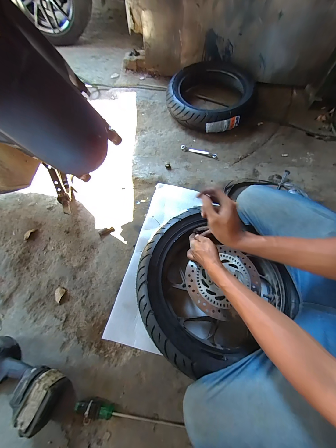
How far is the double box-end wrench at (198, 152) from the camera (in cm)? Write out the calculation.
Opposite edges: (180, 147), (217, 157)
Real size across the line of sight ≈ 20.5 cm
Size in pixels = √((217 - 180)² + (157 - 147)²) = 38 px
Focal length ≈ 180 px
Depth = focal length × real size / size in pixels = 180 × 20.5 / 38 = 97.1 cm
